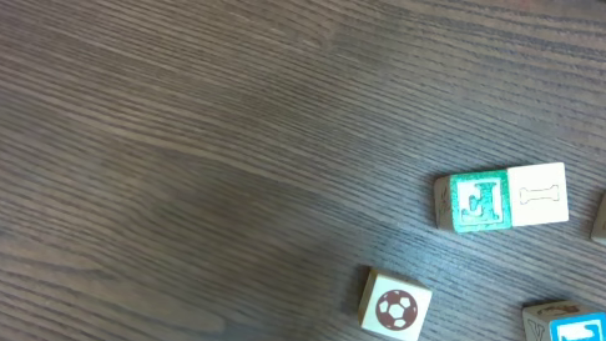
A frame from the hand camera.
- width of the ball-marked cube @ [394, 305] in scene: 33 millimetres
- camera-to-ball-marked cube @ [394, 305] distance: 211 millimetres
